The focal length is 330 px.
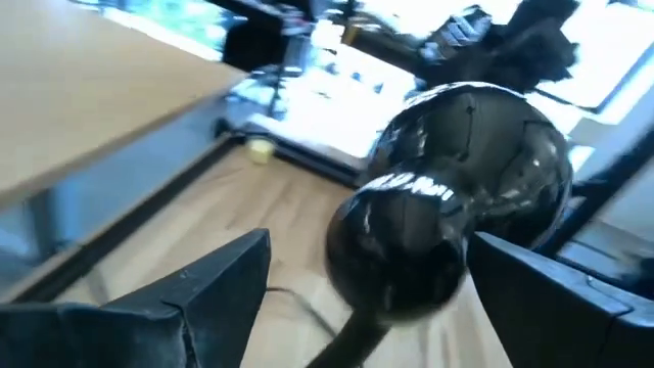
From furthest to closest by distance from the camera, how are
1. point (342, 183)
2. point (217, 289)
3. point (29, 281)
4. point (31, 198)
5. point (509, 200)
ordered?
point (342, 183), point (31, 198), point (29, 281), point (509, 200), point (217, 289)

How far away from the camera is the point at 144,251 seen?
1.421 feet

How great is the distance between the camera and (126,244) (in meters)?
0.43

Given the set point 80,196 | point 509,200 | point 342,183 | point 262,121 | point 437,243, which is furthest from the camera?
point 262,121

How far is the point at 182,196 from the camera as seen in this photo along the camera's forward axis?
540 millimetres

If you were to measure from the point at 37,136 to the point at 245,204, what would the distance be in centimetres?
30.1

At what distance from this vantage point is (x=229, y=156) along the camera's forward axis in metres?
0.68

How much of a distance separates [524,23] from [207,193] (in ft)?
1.67

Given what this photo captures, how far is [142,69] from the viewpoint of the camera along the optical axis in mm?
726

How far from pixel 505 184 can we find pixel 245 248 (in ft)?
0.36

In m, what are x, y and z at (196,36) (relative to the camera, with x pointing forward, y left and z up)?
(2.451, 0.992, 1.125)

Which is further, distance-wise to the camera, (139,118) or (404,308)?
(139,118)

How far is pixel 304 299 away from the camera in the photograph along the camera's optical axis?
0.46m

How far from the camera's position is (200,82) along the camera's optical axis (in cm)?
77.6

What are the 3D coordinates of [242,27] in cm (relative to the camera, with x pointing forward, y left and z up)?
(201.1, 53.2, 97.7)

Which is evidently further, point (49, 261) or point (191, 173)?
point (191, 173)

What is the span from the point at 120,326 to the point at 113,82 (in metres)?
0.74

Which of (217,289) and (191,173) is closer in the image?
(217,289)

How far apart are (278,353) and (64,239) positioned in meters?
0.29

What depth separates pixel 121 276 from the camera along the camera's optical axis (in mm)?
395

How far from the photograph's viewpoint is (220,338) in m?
0.07

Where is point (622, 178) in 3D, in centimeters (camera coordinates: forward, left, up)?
(57.7, -51.7, 1.5)

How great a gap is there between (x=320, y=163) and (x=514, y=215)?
0.63 metres
